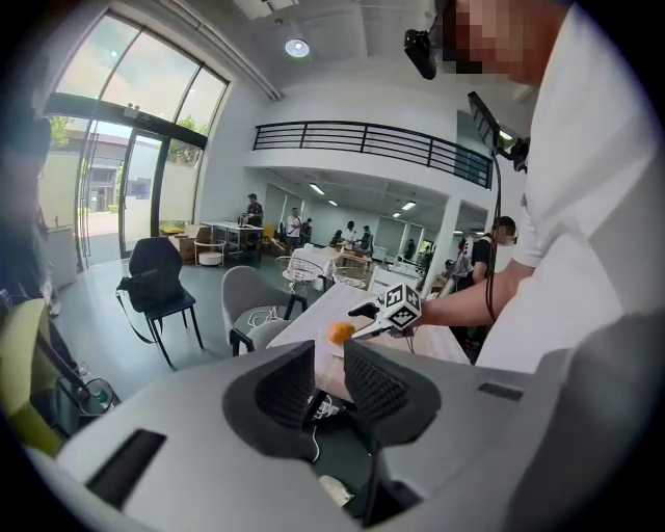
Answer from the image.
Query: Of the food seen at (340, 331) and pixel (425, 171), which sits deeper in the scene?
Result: pixel (425, 171)
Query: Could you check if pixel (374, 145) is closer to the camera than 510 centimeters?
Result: yes
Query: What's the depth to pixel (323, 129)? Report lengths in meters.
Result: 3.099 meters
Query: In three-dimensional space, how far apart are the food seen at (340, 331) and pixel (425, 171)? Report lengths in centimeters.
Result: 367.8 centimeters
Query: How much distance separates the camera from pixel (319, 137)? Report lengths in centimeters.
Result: 318.1 centimeters
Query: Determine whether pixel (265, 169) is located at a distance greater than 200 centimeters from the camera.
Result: yes
